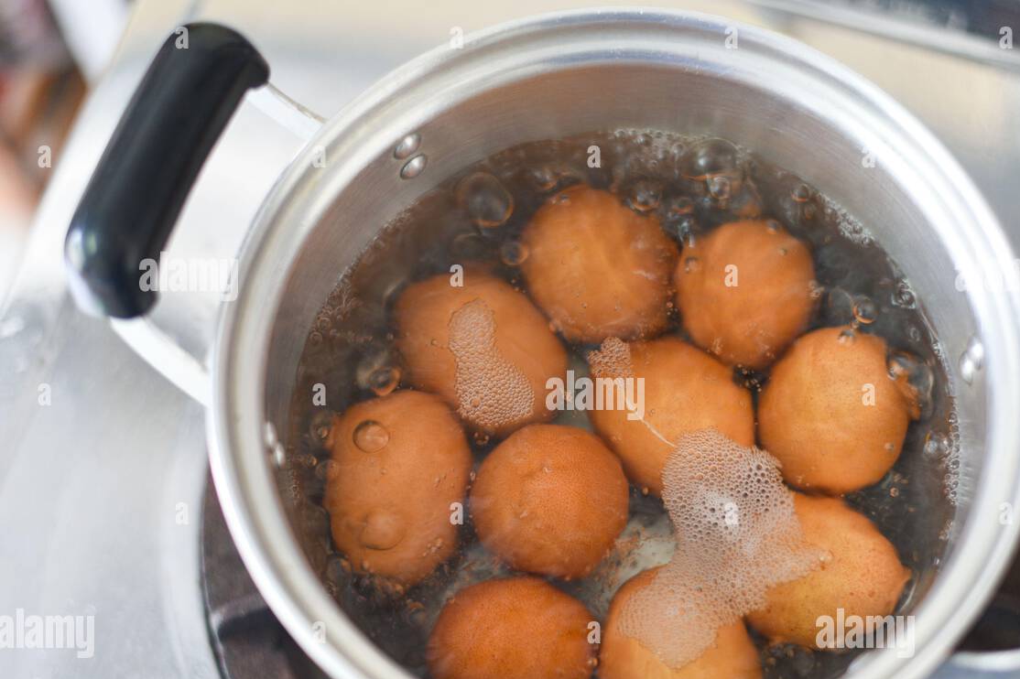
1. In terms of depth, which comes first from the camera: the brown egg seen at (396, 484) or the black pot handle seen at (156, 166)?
the black pot handle
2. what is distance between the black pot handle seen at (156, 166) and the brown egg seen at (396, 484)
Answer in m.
0.115 m
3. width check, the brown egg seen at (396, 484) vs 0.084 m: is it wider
no
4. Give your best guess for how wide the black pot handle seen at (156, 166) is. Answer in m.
0.024 m
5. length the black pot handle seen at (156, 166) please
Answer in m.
0.083 m
